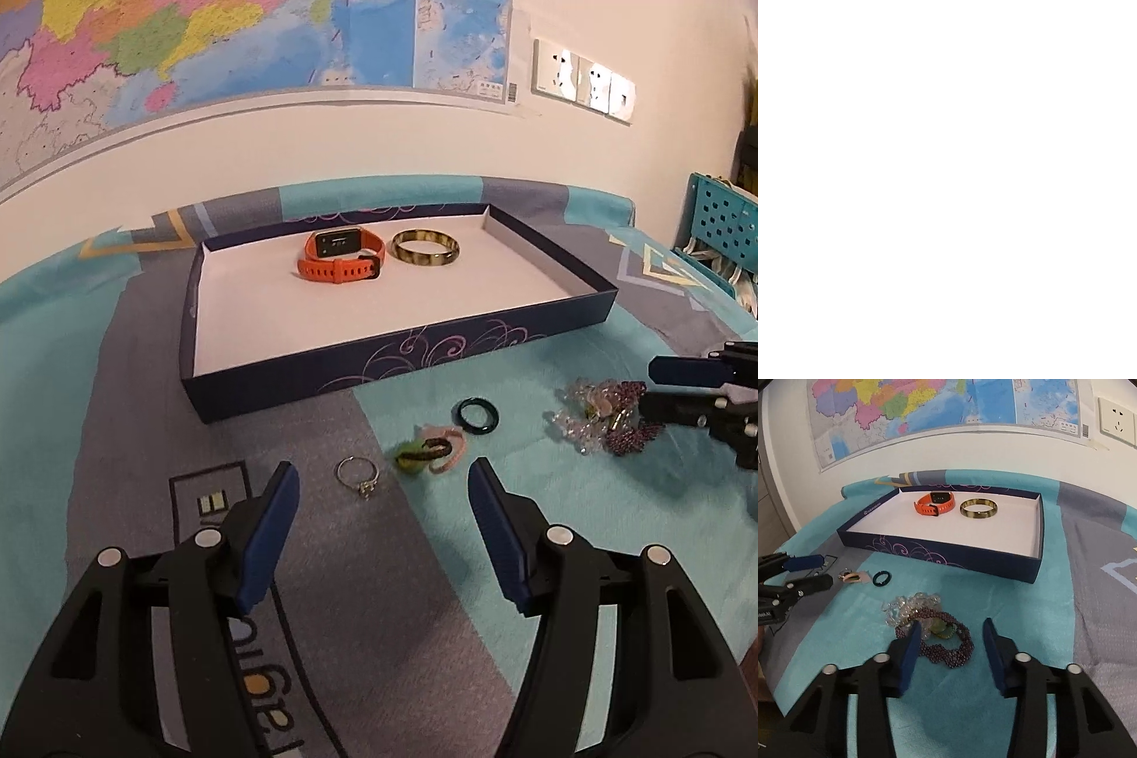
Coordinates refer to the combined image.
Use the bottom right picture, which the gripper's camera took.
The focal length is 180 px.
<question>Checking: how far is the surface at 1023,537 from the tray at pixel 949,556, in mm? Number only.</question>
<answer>108</answer>
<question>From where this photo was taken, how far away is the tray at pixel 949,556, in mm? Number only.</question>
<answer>186</answer>
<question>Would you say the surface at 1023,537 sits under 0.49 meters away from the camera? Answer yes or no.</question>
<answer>Yes</answer>
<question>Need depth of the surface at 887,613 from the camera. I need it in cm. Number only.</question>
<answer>16.0</answer>
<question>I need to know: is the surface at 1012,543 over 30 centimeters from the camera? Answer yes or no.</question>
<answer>No</answer>
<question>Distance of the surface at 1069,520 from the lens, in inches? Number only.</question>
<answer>9.4</answer>
